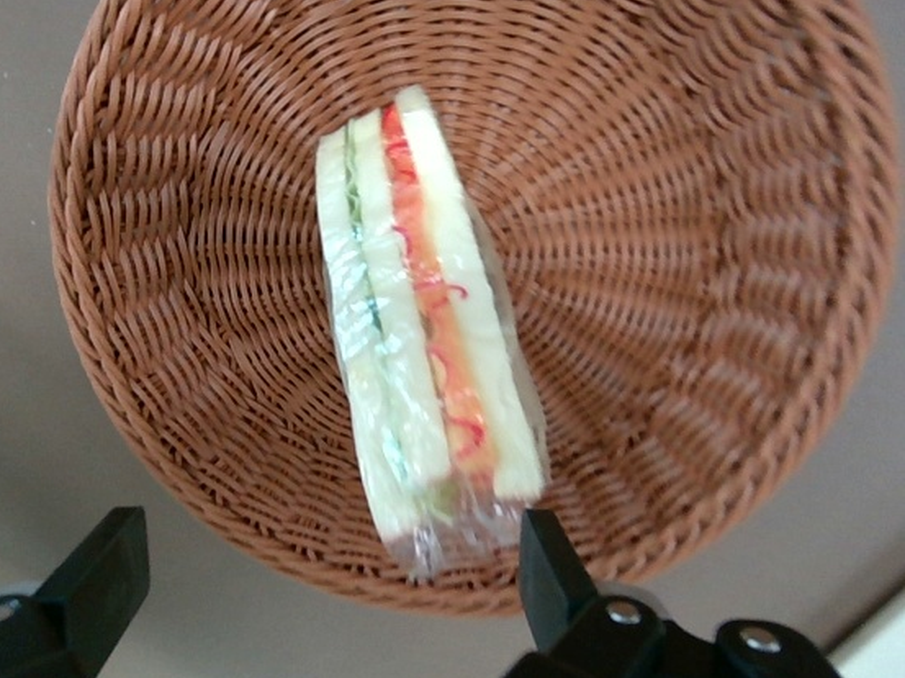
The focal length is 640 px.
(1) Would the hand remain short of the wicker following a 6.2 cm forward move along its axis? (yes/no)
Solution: yes
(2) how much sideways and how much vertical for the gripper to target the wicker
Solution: 11.5 cm to the right and 12.5 cm up, then it's aligned.
